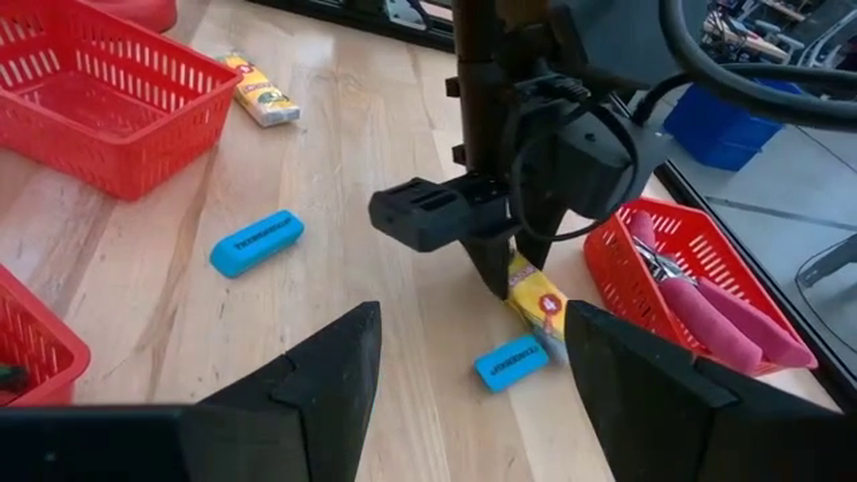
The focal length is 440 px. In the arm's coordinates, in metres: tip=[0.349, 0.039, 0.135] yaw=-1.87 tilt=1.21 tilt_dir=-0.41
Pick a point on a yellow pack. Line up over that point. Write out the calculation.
Yellow pack: at (263, 99)
Going straight down, the gripper lands: below the picture
Error right in the picture ≈ -0.128 m
Error up in the picture ≈ 0.279 m
Picture right, in the arm's axes = (cos(yaw), sin(yaw)) = (cos(-1.87), sin(-1.87)) = (-0.295, -0.956)
Picture up, in the arm's axes = (-sin(yaw), cos(yaw)) = (0.956, -0.295)
Move = error right × picture right + error up × picture up = -0.128 × (-0.295, -0.956) + 0.279 × (0.956, -0.295) = (0.304, 0.040) m
Target = tip + move = (0.349, 0.039) + (0.304, 0.040) = (0.653, 0.079) m
Distance to move = √(0.304² + 0.040²) = 0.307 m
Lined up before moving (within 0.02 m)? 0.307 ≥ 0.02, so no
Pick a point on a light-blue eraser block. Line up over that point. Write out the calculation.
Light-blue eraser block: at (272, 233)
Going straight down, the gripper lands: below the picture
Error right in the picture ≈ -0.083 m
Error up in the picture ≈ 0.139 m
Picture right, in the arm's axes = (cos(yaw), sin(yaw)) = (cos(-1.87), sin(-1.87)) = (-0.295, -0.956)
Picture up, in the arm's axes = (-sin(yaw), cos(yaw)) = (0.956, -0.295)
Move = error right × picture right + error up × picture up = -0.083 × (-0.295, -0.956) + 0.139 × (0.956, -0.295) = (0.157, 0.038) m
Target = tip + move = (0.349, 0.039) + (0.157, 0.038) = (0.506, 0.077) m
Distance to move = √(0.157² + 0.038²) = 0.162 m
Lined up before moving (within 0.02 m)? 0.162 ≥ 0.02, so no
